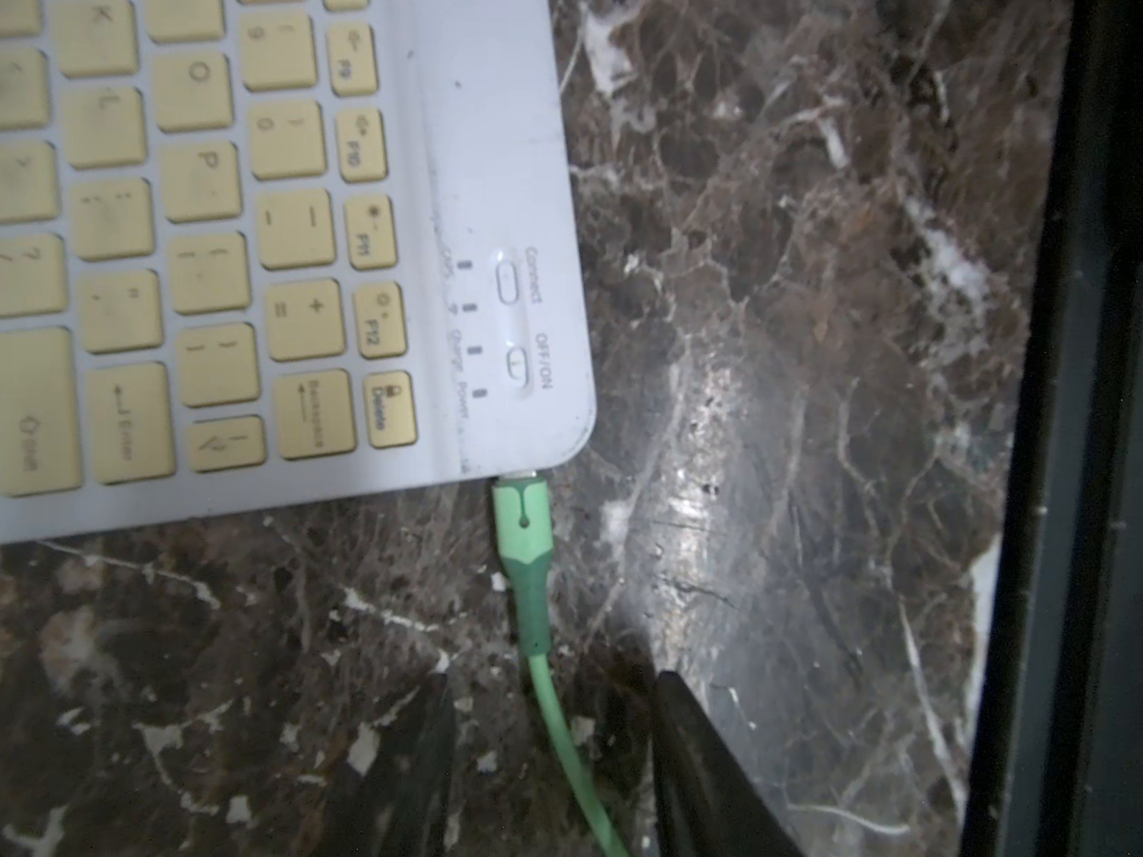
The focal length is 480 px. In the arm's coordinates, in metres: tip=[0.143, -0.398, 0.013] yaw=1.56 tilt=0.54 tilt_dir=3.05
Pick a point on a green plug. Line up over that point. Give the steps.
Green plug: at (519, 496)
Where the gripper would land: (549, 692)
Offset right in the picture ≈ -0.006 m
Offset up in the picture ≈ 0.037 m
Picture right, in the arm's axes = (cos(yaw), sin(yaw)) = (cos(1.56), sin(1.56)) = (0.011, 1.000)
Picture up, in the arm's axes = (-sin(yaw), cos(yaw)) = (-1.000, 0.011)
Move = offset right × picture right + offset up × picture up = -0.006 × (0.011, 1.000) + 0.037 × (-1.000, 0.011) = (-0.037, -0.006) m
Goal = tip + move = (0.143, -0.398) + (-0.037, -0.006) = (0.106, -0.404) m
Length of the move = √((-0.037)² + (-0.006)²) = 0.037 m
Lined up already (within 0.02 m)? 0.037 ≥ 0.02, so no
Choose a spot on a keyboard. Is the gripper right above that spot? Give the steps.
Keyboard: at (222, 251)
Where the gripper would land: (549, 692)
Offset right in the picture ≈ -0.064 m
Offset up in the picture ≈ 0.081 m
Picture right, in the arm's axes = (cos(yaw), sin(yaw)) = (cos(1.56), sin(1.56)) = (0.011, 1.000)
Picture up, in the arm's axes = (-sin(yaw), cos(yaw)) = (-1.000, 0.011)
Move = offset right × picture right + offset up × picture up = -0.064 × (0.011, 1.000) + 0.081 × (-1.000, 0.011) = (-0.082, -0.063) m
Goal = tip + move = (0.143, -0.398) + (-0.082, -0.063) = (0.061, -0.461) m
Length of the move = √((-0.082)² + (-0.063)²) = 0.103 m
Lined up (within 0.02 m)? 0.103 ≥ 0.02, so no
